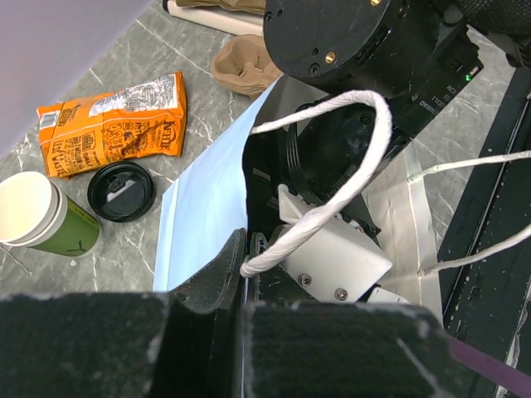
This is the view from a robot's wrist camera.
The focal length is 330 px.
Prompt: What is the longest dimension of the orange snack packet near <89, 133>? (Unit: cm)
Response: 25.0 cm

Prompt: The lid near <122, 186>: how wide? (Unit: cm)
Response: 9.4 cm

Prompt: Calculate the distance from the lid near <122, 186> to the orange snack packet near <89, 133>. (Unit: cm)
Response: 11.5 cm

